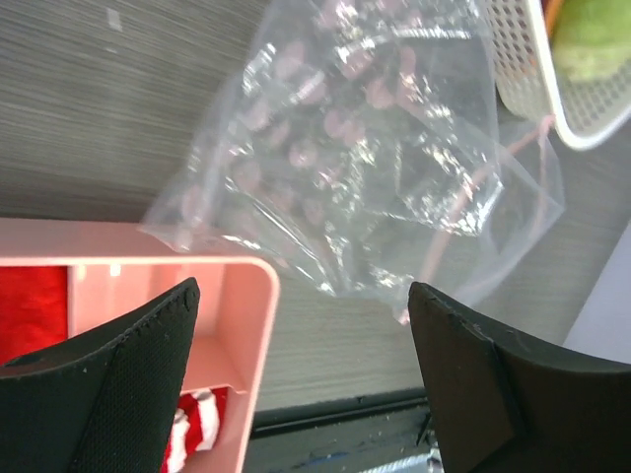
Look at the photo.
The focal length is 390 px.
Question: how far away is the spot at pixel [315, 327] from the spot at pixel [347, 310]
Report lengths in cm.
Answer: 4.2 cm

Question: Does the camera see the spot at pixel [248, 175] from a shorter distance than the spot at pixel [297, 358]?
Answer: yes

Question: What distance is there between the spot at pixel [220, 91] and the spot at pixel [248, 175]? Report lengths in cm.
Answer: About 6.8 cm apart.

